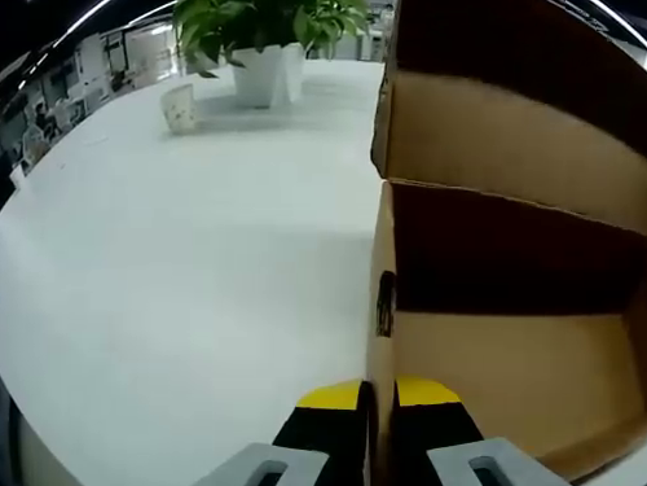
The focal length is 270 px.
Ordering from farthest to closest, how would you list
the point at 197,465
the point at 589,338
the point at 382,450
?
the point at 589,338 > the point at 197,465 > the point at 382,450

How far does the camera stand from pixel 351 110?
459 mm

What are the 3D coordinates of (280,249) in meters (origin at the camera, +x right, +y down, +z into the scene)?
(-0.038, 0.005, 0.236)

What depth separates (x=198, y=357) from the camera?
17.1 cm

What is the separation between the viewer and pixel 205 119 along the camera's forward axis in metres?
0.480

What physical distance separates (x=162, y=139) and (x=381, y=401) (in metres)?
0.557

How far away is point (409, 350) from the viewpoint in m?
0.166

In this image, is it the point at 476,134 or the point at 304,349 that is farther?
the point at 304,349

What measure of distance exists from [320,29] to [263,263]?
37.6cm

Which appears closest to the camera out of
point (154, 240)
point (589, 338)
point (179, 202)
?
point (589, 338)

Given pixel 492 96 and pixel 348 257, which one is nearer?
pixel 492 96

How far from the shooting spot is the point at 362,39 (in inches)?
100.54

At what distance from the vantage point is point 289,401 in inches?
5.92

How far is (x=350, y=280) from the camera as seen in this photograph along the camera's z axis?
0.211 m

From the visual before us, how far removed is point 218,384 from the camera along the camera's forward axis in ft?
0.518

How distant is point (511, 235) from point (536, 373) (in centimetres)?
10.7

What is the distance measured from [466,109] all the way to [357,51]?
3.213 m

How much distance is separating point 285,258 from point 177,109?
389mm

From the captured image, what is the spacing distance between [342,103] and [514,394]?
1.745 feet

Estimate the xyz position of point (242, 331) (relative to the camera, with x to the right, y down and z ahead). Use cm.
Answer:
(-6.0, 6.1, 18.5)

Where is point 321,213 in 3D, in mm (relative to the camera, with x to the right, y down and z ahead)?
(-2, -29, 266)

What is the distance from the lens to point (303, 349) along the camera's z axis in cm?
17.4

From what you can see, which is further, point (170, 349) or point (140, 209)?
point (140, 209)
